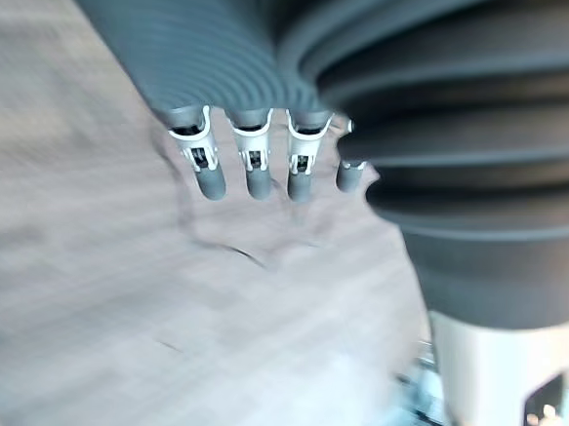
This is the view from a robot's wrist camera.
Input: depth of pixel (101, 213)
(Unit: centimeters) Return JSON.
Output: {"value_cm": 57.6}
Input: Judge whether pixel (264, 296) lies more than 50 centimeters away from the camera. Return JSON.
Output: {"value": true}
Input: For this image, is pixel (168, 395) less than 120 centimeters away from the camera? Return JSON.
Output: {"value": true}
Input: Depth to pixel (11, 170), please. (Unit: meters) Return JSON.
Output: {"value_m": 0.488}
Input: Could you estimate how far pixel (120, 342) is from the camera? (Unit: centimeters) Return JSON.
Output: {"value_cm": 61.5}
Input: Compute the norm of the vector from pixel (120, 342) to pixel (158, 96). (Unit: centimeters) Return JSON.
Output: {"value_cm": 68.6}
